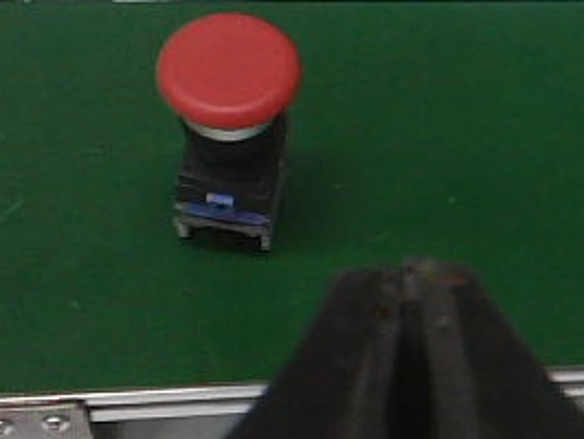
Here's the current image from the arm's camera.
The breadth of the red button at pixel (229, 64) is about 3.8 cm.
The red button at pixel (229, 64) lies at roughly 29.3 cm from the camera.
